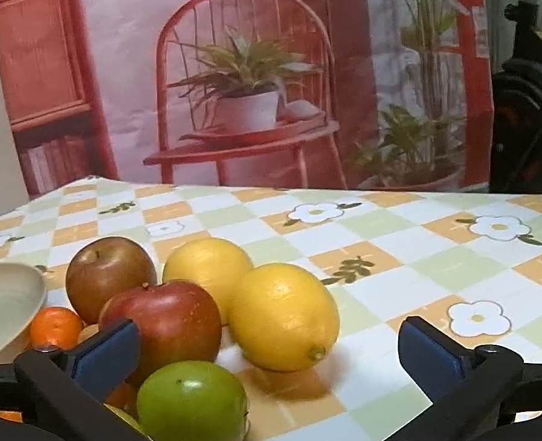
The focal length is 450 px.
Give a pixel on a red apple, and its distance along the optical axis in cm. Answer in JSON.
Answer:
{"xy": [162, 323], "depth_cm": 20.1}

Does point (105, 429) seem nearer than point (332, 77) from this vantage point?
Yes

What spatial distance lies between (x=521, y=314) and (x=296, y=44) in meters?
0.863

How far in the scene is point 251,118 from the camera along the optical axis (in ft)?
3.259

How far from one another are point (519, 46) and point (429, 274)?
114.7 centimetres

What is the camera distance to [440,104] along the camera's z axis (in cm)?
112.6

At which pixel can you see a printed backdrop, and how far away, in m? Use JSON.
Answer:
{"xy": [229, 5], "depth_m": 0.893}

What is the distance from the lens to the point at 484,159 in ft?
4.014

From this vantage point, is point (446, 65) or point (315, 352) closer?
point (315, 352)

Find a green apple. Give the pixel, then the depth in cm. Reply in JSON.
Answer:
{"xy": [193, 404], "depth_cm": 16.5}

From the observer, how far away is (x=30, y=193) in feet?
2.897

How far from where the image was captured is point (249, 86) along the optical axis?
96.8 centimetres

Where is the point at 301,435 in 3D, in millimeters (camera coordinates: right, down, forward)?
(14, 98, 190)

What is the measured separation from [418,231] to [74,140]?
2.503 feet

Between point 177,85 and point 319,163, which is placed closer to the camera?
point 177,85

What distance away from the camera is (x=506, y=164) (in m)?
1.255

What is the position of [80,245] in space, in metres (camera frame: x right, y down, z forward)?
(-0.200, 0.027, 0.445)

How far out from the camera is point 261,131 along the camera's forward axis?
1011mm

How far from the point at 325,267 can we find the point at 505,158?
3.800 ft

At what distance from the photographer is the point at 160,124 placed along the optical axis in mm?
936
